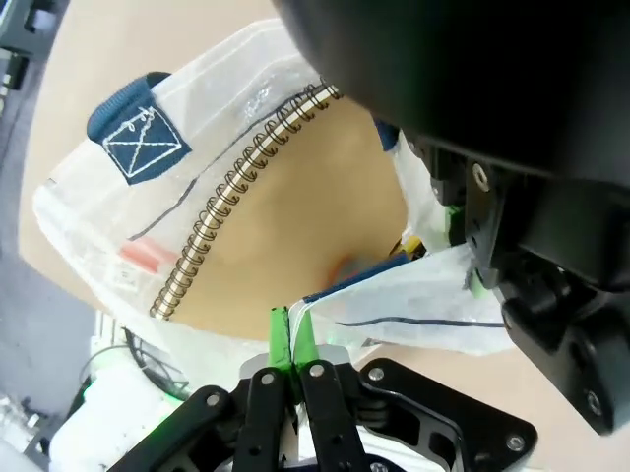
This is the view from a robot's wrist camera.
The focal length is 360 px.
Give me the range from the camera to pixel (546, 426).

37.2cm

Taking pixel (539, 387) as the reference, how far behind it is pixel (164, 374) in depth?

9.7cm

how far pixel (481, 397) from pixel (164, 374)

42.6cm

